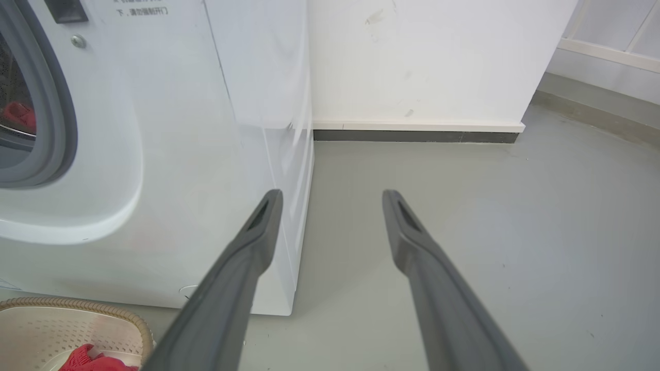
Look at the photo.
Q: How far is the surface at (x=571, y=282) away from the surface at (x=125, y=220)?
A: Straight line: 30.2 in.
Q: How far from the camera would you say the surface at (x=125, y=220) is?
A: The surface at (x=125, y=220) sits about 10.5 in away.
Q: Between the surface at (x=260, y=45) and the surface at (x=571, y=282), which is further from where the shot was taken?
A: It's the surface at (x=571, y=282).
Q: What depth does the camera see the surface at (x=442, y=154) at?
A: 32.5 in or so.
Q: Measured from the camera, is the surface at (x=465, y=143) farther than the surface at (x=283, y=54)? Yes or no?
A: yes
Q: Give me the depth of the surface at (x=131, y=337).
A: Around 14.1 in.
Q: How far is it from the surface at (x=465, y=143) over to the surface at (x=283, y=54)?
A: It comes to 29.3 in.
